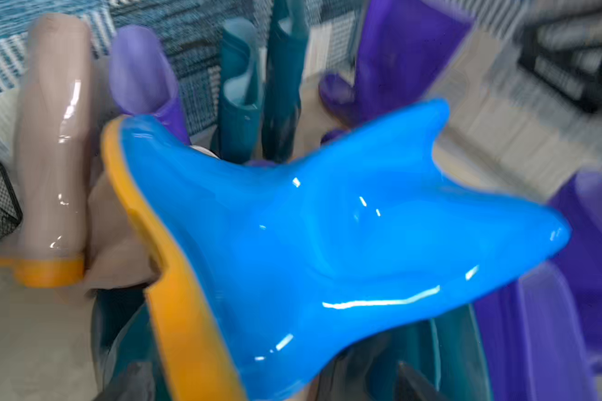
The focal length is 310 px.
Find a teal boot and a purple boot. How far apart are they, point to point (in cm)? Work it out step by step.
Teal boot: at (290, 30), depth ~ 38.7 cm
Purple boot: at (143, 84), depth ~ 31.7 cm
Difference across the image ~ 17.8 cm
Depth difference = 38.7 - 31.7 = 7.0 cm
Straight-line distance = sqrt(difference across the image**2 + depth difference**2) = sqrt(17.8**2 + 7.0**2) = 19.1 cm
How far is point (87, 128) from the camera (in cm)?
34.6
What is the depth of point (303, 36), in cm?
38.7
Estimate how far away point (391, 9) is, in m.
0.486
